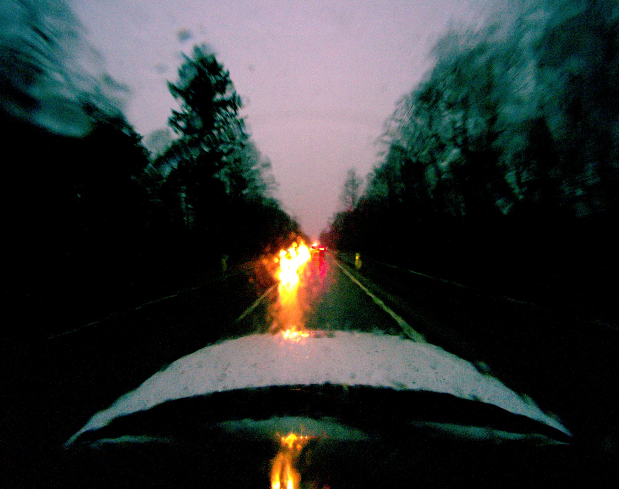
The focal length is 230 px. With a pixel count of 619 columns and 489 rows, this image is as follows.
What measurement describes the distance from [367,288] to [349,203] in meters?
48.2

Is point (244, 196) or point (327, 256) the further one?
point (244, 196)

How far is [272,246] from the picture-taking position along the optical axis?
61.7 m

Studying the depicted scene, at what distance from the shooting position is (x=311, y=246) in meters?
25.2

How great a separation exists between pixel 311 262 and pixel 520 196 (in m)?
17.8

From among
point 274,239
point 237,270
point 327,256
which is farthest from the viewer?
point 274,239

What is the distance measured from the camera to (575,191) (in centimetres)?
915

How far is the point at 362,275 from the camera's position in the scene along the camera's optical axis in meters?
11.6

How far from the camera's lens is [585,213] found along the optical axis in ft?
26.2

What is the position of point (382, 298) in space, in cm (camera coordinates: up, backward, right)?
(-157, -668, 199)

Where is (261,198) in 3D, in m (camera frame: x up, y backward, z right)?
(6.32, -33.17, -7.44)

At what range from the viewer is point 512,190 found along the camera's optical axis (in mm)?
12023

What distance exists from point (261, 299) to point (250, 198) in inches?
1103

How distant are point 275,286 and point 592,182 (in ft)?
43.9

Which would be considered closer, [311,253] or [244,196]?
[311,253]

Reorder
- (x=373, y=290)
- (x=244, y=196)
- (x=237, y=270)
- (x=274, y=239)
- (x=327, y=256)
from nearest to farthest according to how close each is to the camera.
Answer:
(x=373, y=290) → (x=237, y=270) → (x=327, y=256) → (x=244, y=196) → (x=274, y=239)

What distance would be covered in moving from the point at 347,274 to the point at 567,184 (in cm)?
950

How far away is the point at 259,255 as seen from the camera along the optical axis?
41.5 metres

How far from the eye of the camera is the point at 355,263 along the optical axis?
605 inches

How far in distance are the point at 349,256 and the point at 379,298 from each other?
8.82 meters

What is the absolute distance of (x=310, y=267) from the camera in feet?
82.5

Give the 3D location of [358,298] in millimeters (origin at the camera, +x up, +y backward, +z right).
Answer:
(-1553, -6586, 1268)
